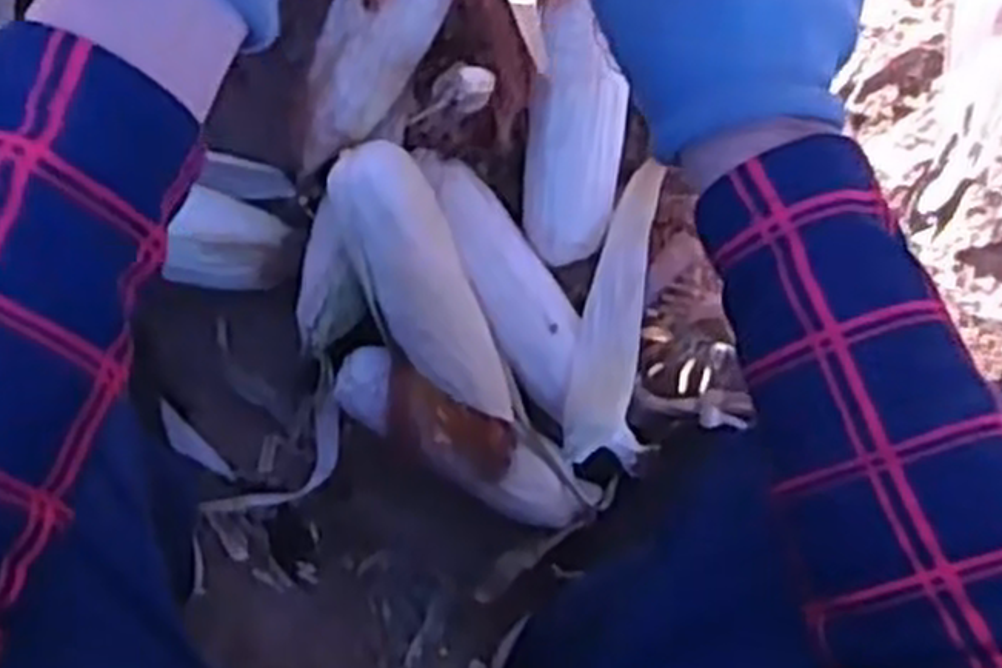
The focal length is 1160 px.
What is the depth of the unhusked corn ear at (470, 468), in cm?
72.1
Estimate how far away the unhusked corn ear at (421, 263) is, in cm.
68.3
